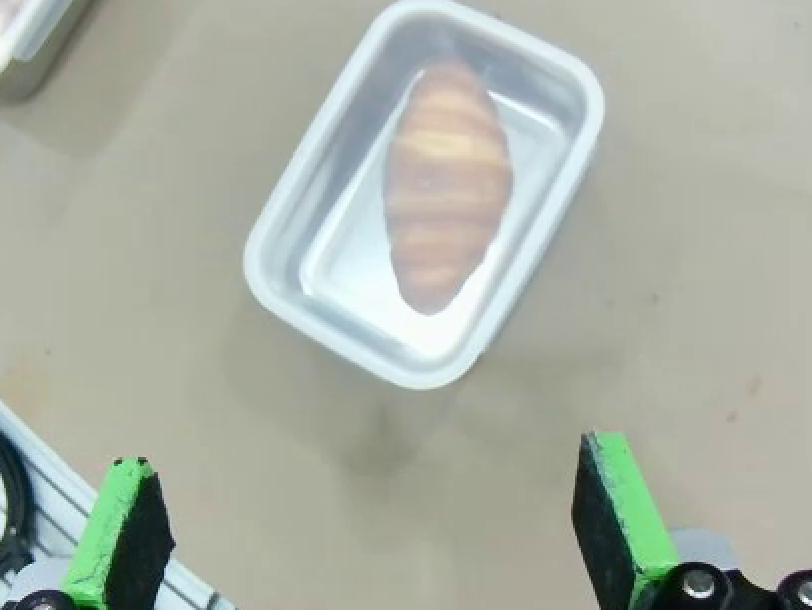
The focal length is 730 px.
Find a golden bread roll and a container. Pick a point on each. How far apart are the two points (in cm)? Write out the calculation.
Golden bread roll: at (448, 173), depth ≈ 42.1 cm
Container: at (319, 247), depth ≈ 42.9 cm
Offset across the image ≈ 8.7 cm
Depth offset = 42.9 - 42.1 = 0.8 cm
Straight-line distance = √(offset across the image² + depth offset²) = √(8.7² + 0.8²) = 8.7 cm
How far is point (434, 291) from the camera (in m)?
0.42
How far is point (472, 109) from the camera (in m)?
0.42
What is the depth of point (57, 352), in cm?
46.0
